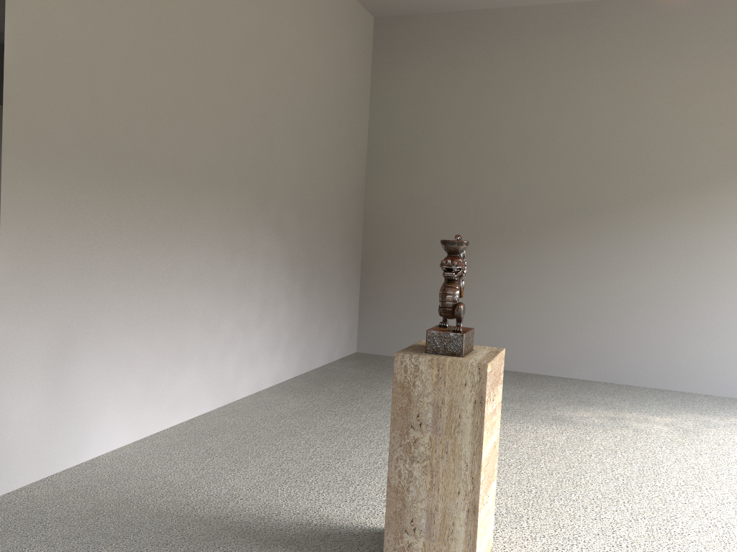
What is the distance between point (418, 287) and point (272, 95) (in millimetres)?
2225

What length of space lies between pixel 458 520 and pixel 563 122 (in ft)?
13.0

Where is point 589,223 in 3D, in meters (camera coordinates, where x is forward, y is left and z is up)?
(5.07, -1.76, 0.37)

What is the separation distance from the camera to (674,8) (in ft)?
15.8

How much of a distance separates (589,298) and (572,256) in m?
0.36

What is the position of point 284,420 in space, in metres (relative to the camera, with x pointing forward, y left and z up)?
(3.57, 0.47, -0.85)

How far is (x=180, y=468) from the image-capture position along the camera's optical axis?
9.13ft

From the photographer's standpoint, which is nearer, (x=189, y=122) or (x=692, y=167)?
(x=189, y=122)

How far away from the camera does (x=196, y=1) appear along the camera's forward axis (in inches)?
130

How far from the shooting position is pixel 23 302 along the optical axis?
96.4 inches

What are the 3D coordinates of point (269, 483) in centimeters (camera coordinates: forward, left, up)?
(267, 41, -89)

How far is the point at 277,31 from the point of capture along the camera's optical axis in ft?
13.5

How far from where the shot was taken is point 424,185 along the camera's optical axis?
554 cm

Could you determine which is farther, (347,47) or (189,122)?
(347,47)

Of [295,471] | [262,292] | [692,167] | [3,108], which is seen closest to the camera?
[3,108]

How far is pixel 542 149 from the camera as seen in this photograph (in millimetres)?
5185

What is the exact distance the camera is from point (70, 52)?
258cm

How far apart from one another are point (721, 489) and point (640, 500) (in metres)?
0.48

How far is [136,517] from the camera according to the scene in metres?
2.29

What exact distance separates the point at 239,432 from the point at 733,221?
3838 millimetres

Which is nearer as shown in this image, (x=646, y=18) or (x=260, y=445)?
(x=260, y=445)

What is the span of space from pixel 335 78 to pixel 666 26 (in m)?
2.55

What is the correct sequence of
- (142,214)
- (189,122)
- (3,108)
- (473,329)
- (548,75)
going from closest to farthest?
1. (473,329)
2. (3,108)
3. (142,214)
4. (189,122)
5. (548,75)
